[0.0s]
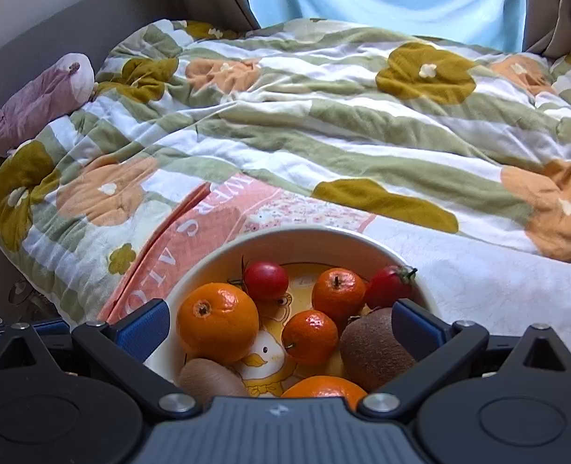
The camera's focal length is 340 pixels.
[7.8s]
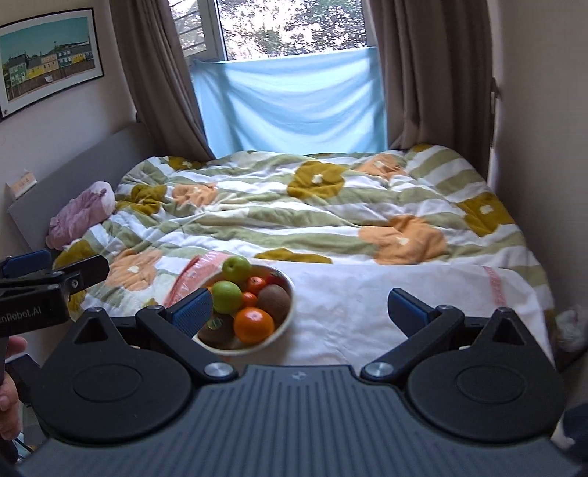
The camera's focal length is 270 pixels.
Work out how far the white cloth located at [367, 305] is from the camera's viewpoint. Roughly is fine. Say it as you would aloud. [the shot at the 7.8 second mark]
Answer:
Forty-four centimetres
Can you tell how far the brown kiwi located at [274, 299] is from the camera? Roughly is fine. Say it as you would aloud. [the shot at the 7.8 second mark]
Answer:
Forty-three centimetres
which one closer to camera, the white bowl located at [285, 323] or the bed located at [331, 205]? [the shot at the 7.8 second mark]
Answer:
The white bowl
